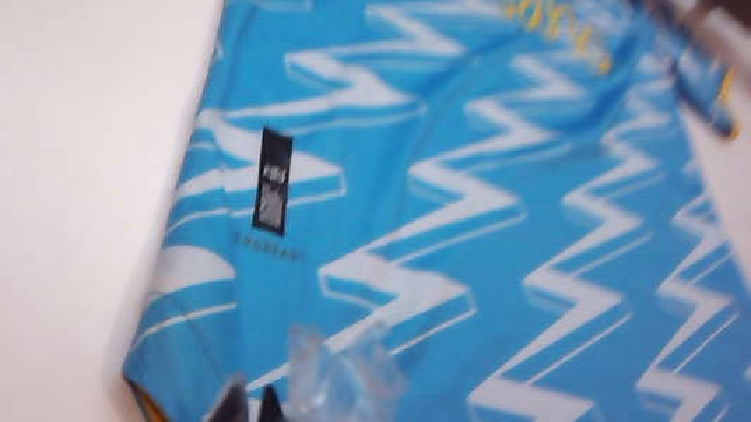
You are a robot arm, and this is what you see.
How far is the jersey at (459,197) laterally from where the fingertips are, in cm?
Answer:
right 8.7
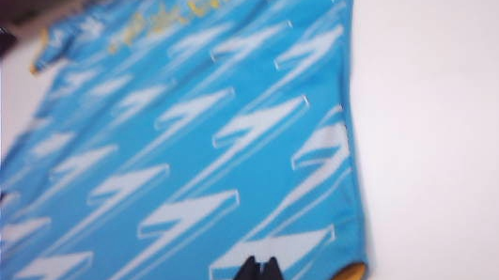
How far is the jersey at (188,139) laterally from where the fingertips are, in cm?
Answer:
left 10.2
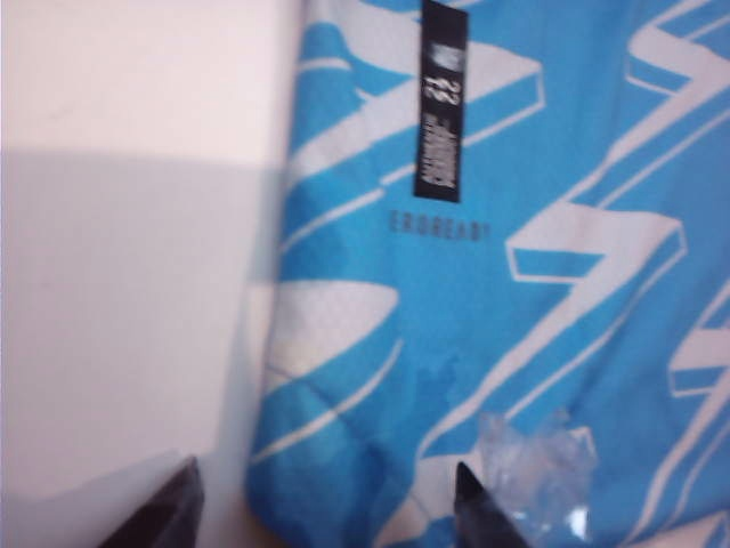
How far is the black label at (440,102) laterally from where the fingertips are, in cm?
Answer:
right 2.6
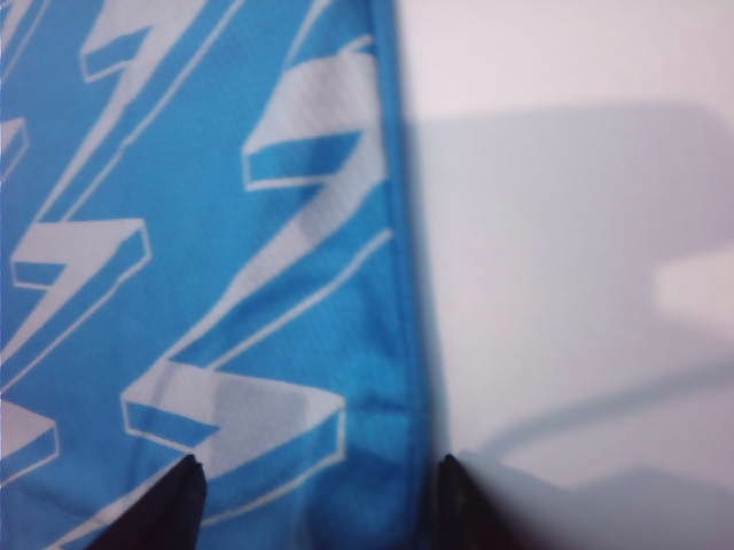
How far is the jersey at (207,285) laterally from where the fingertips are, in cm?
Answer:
left 3.9
